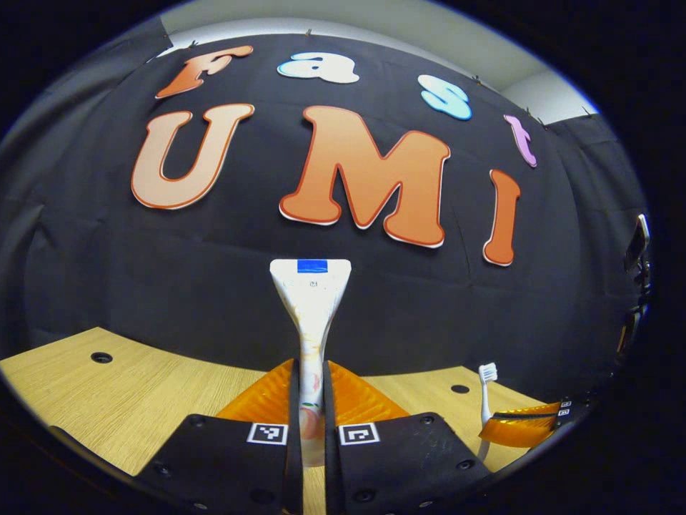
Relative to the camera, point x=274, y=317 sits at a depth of 17.9 inches.
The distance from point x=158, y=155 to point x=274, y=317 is 20.5 inches.
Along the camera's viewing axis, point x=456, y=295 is 21.6 inches out.
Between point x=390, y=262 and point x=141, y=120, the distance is 31.7 inches.
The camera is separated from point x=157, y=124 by 13.6 inches.
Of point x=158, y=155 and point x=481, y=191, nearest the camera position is point x=158, y=155.
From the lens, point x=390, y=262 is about 19.5 inches away.
